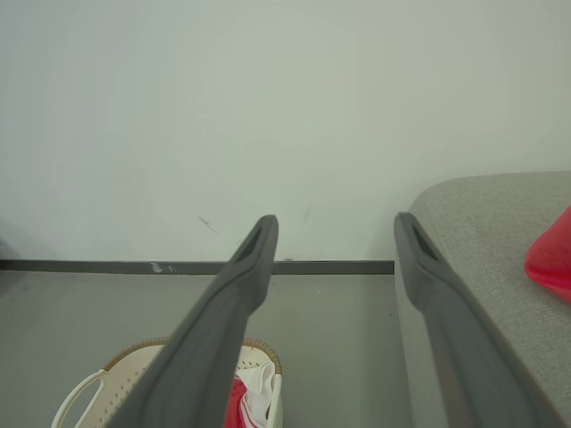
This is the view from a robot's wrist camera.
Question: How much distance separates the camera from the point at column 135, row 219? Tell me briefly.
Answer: Around 0.779 m.

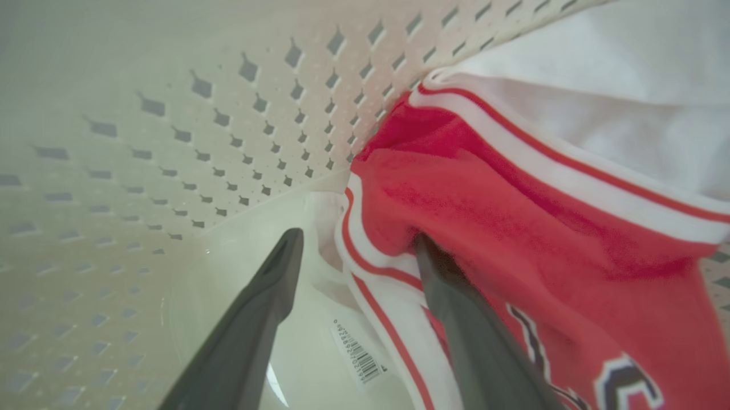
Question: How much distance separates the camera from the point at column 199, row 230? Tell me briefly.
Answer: Around 0.147 m.

